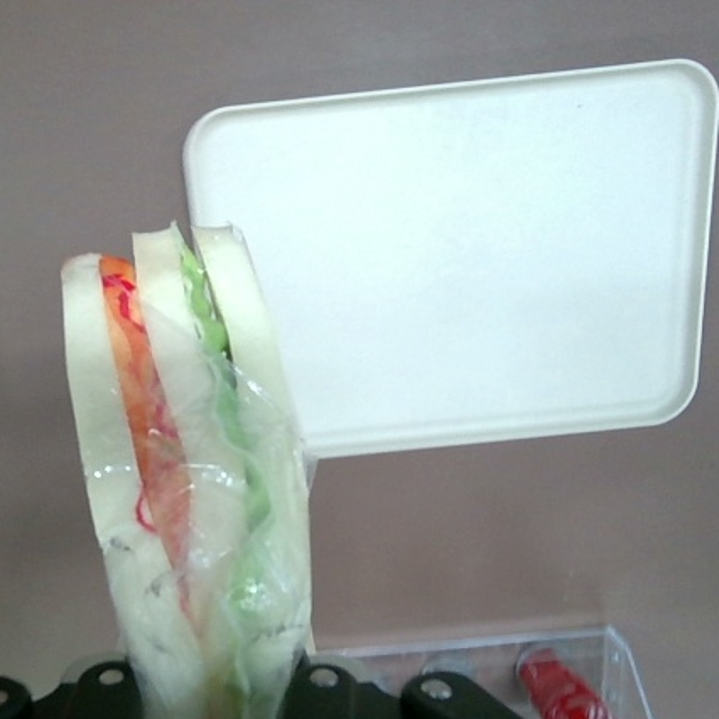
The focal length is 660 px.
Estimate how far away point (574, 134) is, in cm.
46.7
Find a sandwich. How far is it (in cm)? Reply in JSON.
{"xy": [189, 507], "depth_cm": 11.7}
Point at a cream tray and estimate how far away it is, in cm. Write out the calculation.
Position in the image: (490, 254)
Edges: (446, 85), (484, 442)
Apparent span = √((484 − 446)² + (442 − 85)²) = 359 px
True span ≈ 26.9 cm
Depth = focal length × true span / apparent span = 660 × 26.9 / 359 = 49.5 cm
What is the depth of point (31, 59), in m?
0.456
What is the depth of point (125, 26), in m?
0.450
